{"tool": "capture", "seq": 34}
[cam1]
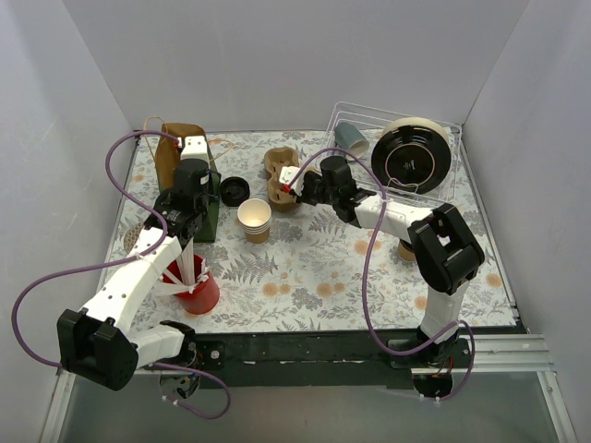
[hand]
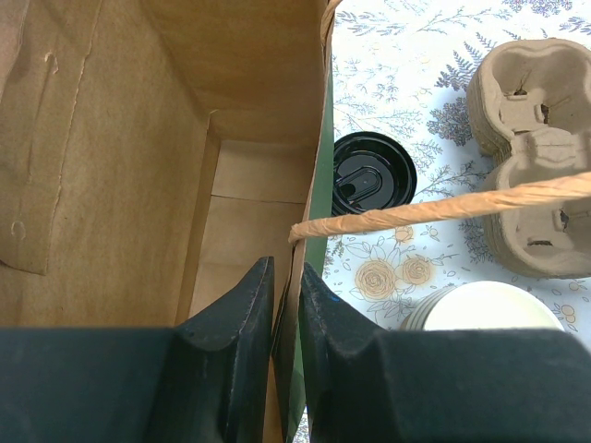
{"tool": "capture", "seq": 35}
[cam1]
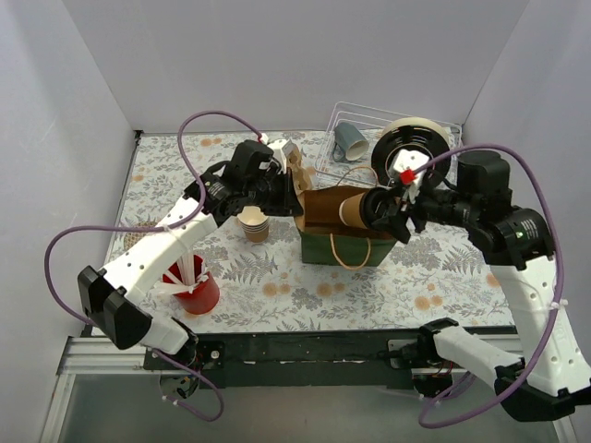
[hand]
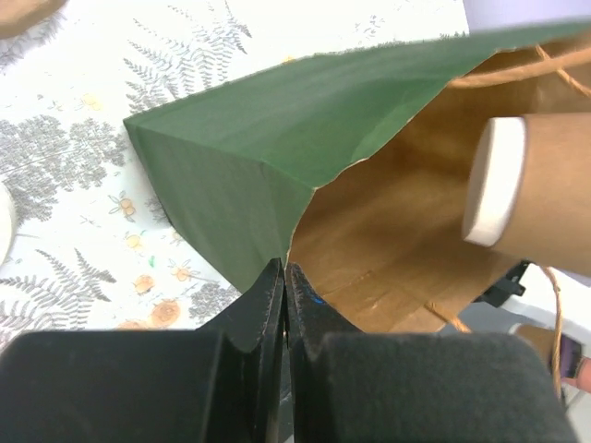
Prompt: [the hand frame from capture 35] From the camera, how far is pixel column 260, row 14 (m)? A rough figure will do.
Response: 0.39 metres

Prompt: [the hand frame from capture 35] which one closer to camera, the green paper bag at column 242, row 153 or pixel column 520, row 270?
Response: the green paper bag at column 242, row 153

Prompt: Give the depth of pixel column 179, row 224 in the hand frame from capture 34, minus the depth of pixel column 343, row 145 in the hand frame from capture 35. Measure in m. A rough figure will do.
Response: 0.18 metres

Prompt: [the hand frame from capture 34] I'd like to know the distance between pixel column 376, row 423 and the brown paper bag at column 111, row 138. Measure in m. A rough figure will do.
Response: 0.21 metres

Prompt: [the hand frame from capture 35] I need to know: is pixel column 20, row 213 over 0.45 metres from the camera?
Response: no

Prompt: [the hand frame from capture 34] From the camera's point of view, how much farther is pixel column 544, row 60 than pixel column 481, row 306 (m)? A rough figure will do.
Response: 0.10 metres

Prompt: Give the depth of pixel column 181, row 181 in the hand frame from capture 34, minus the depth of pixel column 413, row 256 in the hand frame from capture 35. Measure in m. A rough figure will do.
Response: 0.07 metres

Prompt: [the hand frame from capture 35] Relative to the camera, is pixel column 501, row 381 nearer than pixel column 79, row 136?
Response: yes

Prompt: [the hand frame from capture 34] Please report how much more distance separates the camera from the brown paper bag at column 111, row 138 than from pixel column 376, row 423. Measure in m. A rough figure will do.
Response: 0.17 metres

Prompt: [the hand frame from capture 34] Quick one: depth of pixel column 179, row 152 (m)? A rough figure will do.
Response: 0.29 metres

